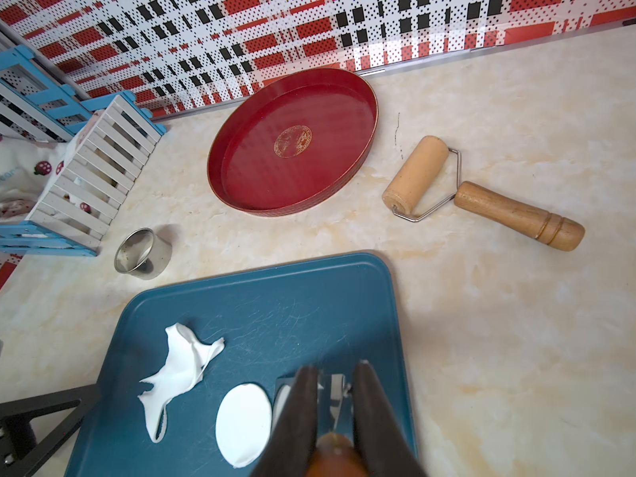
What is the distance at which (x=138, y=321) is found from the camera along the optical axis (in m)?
0.392

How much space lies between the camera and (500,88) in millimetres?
372

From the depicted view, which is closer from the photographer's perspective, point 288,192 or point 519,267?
point 519,267

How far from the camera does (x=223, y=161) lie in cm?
49.4

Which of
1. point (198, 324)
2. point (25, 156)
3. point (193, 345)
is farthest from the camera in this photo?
point (25, 156)

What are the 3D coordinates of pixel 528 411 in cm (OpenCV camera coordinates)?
(17.3, 13.3, 21.2)

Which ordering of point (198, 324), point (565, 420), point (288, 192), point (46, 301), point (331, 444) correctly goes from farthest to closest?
point (46, 301) → point (288, 192) → point (198, 324) → point (565, 420) → point (331, 444)

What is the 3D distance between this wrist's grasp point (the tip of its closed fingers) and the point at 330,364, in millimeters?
194

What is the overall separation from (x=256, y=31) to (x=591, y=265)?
619 millimetres

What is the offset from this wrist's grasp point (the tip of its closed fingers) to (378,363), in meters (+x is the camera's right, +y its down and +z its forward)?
(0.054, 0.065, 0.165)

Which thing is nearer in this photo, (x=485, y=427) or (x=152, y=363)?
(x=485, y=427)

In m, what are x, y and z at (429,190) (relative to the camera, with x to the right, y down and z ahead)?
(0.144, -0.057, 0.333)

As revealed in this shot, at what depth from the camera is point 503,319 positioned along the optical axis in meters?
0.245

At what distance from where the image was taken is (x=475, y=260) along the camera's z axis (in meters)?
0.277

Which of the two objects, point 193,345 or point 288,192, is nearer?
point 193,345

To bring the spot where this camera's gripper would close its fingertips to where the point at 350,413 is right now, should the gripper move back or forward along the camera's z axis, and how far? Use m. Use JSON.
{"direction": "back", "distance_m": 0.022}

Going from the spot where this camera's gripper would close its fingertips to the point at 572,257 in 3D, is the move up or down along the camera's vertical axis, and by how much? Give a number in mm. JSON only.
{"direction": "up", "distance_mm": 31}

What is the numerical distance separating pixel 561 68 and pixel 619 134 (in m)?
0.130

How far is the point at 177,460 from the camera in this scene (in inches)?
11.20

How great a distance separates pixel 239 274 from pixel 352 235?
157mm

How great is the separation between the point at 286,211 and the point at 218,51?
1.360 ft

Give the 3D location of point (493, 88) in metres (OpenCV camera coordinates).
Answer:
(0.259, -0.206, 0.377)

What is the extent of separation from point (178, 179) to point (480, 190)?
51.3 cm

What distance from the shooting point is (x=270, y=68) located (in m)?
0.578

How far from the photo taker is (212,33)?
53.9 centimetres

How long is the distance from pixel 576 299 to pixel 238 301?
35.8 centimetres

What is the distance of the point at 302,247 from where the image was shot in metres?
0.361
